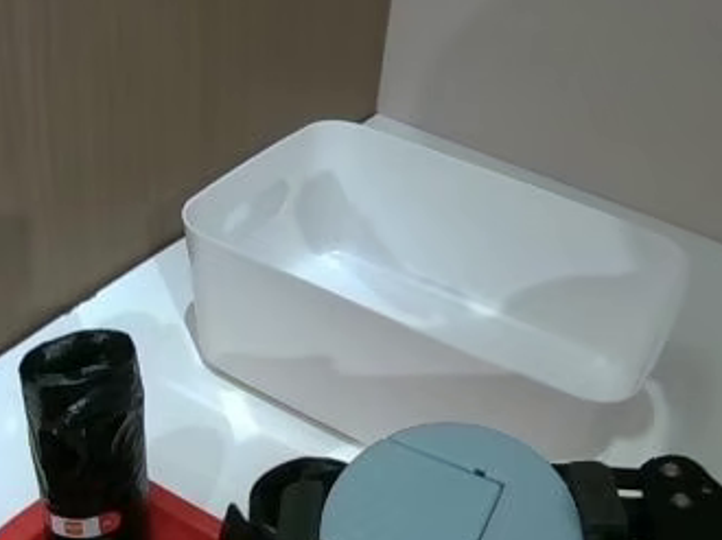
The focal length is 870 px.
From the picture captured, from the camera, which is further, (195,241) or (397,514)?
(195,241)

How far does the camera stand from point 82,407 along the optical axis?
35.1 centimetres

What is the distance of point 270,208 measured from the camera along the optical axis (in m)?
0.65

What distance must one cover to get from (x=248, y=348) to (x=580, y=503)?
0.40 metres

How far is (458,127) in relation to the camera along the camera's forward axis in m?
0.90

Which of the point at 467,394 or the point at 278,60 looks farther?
the point at 278,60

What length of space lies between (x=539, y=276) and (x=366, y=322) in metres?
0.20

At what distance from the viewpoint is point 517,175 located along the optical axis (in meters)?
0.88

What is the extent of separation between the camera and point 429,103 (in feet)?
2.96

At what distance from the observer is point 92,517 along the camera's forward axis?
0.38 metres

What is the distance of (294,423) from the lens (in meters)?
0.57

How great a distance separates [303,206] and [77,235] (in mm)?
167

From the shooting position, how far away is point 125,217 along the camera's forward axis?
645 millimetres

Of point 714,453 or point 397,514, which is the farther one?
point 714,453

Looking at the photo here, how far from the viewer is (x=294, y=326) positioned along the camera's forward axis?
0.52 meters

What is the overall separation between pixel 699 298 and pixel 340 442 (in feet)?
1.19

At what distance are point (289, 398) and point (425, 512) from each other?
399mm

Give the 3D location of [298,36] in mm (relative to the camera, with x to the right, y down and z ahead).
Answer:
(-54, -205, 747)

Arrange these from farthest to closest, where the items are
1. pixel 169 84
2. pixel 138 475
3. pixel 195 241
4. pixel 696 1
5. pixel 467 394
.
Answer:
pixel 696 1
pixel 169 84
pixel 195 241
pixel 467 394
pixel 138 475

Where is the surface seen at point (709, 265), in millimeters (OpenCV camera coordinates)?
(323, -4, 779)

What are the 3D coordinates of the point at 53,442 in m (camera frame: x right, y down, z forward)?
(-0.121, 0.068, 0.350)

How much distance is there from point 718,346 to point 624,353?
10.9cm

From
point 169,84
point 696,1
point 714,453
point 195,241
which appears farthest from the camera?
point 696,1
